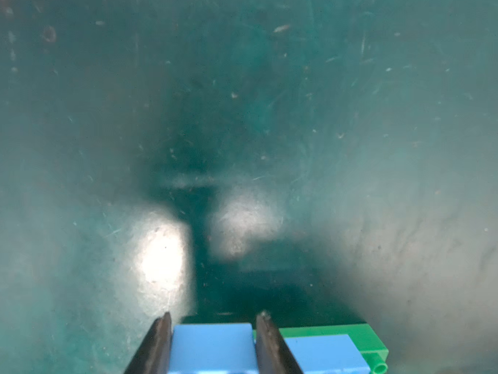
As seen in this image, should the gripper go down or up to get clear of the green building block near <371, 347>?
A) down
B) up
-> B
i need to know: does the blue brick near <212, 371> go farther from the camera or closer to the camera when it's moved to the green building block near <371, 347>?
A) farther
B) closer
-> A
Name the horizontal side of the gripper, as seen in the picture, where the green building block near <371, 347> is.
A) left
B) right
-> B
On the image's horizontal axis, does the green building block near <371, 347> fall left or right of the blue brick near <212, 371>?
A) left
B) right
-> B
